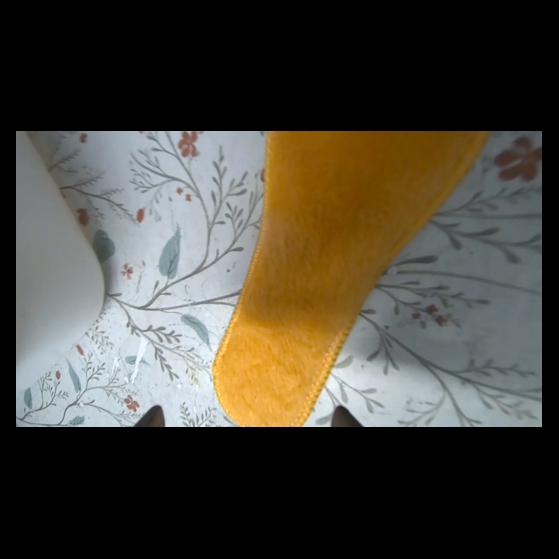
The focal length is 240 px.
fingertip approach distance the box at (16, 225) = 0.052 m
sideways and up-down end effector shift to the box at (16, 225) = left: 0.116 m, up: 0.061 m
